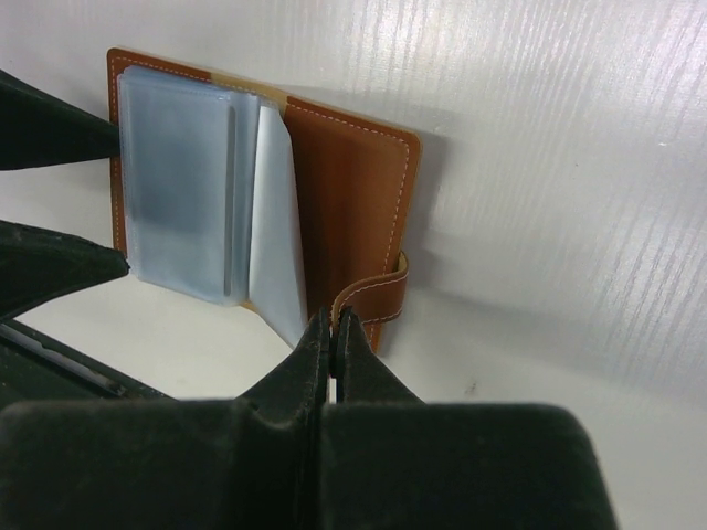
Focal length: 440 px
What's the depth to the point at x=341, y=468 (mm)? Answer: 31
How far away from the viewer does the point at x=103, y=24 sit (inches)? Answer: 7.7
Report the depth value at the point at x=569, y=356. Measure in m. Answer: 0.159
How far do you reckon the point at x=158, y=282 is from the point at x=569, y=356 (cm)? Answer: 18.6
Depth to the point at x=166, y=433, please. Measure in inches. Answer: 1.3
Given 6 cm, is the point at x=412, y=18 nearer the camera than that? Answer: No.
